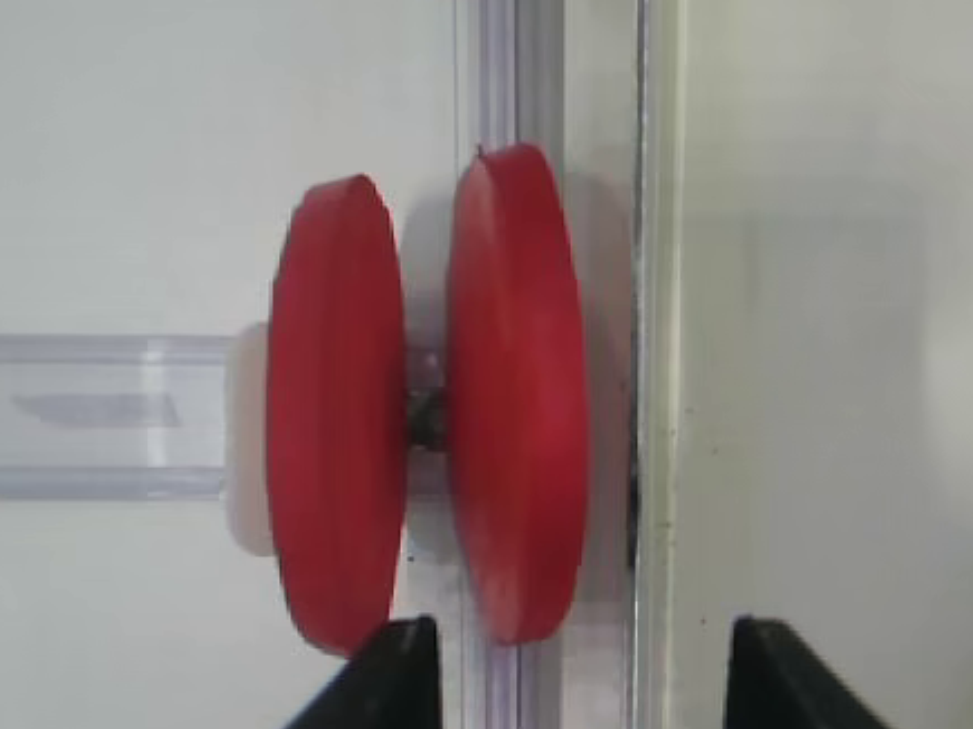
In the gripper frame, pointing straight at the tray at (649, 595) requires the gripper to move down.
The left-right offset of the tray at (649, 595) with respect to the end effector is 0.015 meters right.
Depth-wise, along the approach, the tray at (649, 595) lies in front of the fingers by 0.101 meters.
